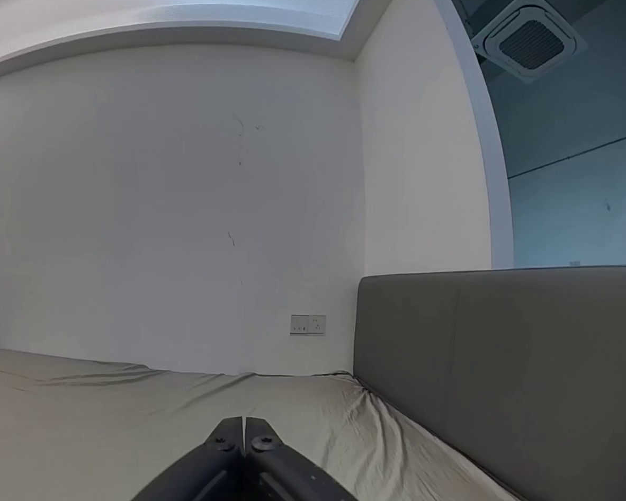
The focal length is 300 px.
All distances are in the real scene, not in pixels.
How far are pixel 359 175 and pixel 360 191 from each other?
0.316 feet

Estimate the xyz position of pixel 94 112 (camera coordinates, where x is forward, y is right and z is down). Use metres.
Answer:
(1.267, -1.153, -0.829)

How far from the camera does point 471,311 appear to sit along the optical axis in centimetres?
73.0

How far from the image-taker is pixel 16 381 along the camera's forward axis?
0.67 metres

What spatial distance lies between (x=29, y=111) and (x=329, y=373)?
235.7 cm

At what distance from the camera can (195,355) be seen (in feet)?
4.21

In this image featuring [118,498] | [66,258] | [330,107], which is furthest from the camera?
[330,107]

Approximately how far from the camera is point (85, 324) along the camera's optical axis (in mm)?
1144

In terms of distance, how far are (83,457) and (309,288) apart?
3.900ft

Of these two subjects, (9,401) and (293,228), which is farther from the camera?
(293,228)

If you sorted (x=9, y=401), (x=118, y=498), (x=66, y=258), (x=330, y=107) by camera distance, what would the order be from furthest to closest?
(x=330, y=107)
(x=66, y=258)
(x=9, y=401)
(x=118, y=498)

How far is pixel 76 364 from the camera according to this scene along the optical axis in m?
1.03

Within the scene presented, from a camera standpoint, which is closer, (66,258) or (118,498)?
(118,498)

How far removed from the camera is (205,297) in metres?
1.33

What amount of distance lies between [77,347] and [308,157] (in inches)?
61.24

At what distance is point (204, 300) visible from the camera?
4.358 feet

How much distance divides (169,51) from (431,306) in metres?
1.89

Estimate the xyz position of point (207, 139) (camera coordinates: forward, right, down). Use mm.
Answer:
(1423, -513, -585)

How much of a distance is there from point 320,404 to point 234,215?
939 millimetres

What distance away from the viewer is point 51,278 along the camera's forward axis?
43.87 inches

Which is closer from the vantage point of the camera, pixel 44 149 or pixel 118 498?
pixel 118 498

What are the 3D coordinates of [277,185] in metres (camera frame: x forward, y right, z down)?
(1.489, -0.171, -0.330)

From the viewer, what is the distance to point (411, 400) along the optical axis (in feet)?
3.00
